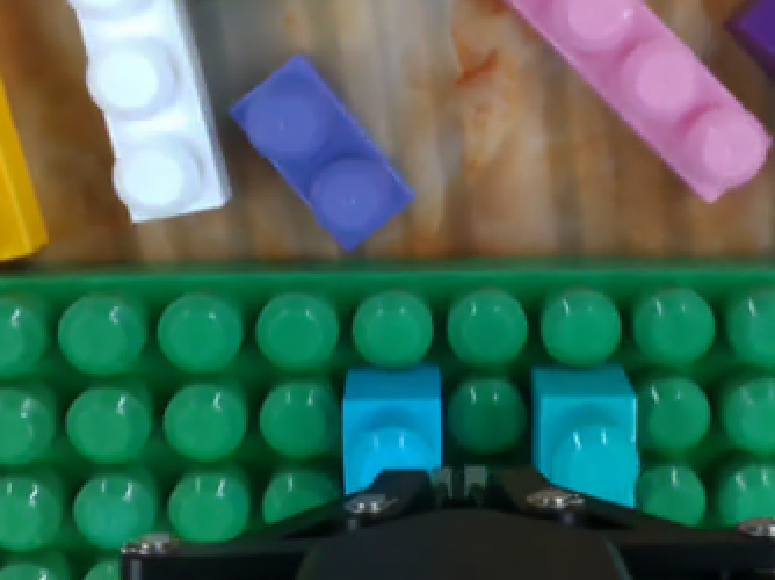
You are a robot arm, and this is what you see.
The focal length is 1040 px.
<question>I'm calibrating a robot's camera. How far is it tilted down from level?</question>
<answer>Roughly 75°.</answer>
